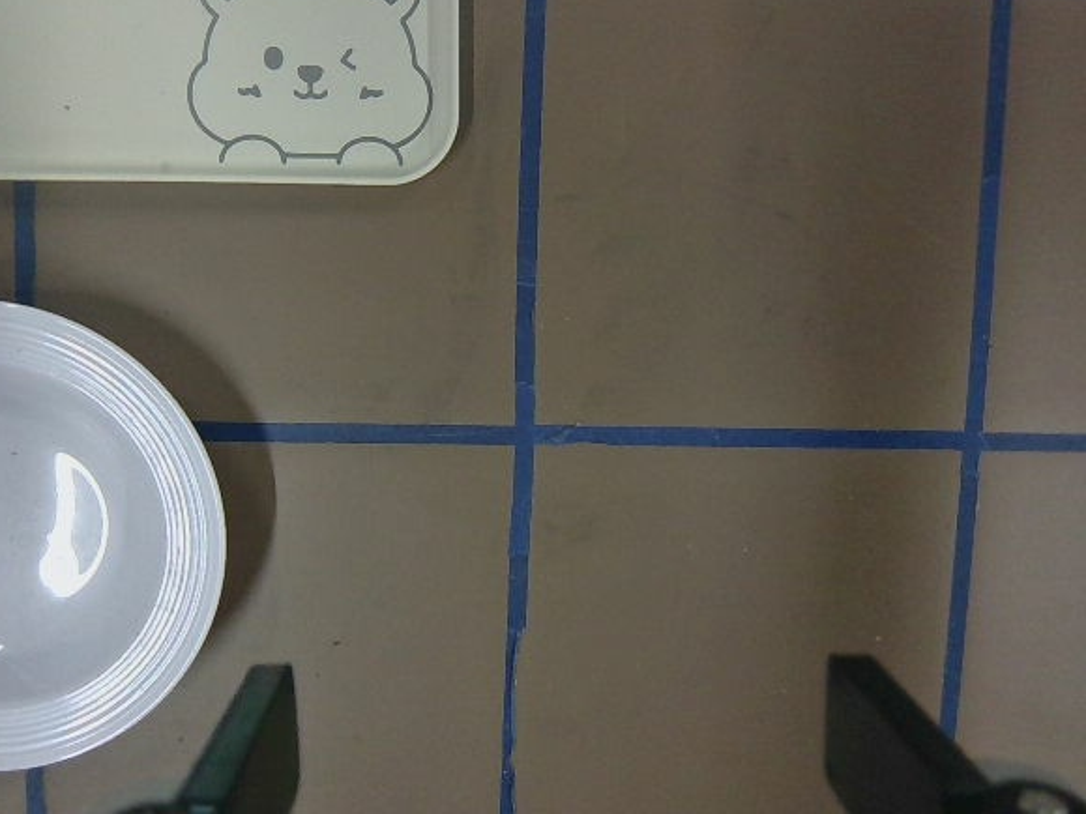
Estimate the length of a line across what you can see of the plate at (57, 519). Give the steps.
Actual size ≈ 21.4 cm
Edge pixels: (56, 317), (56, 760)
Size in the image = 760 - 317 = 443 px
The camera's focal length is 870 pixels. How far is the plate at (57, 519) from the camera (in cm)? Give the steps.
Distance = focal length × actual size / size in the image = 870 × 21.4 / 443 = 42.0 cm
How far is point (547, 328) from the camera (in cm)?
43.8
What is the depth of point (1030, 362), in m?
0.455
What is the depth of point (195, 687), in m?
0.446
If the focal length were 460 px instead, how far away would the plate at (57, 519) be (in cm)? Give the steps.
Distance = focal length × actual size / size in the image = 460 × 21.4 / 443 = 22.2 cm
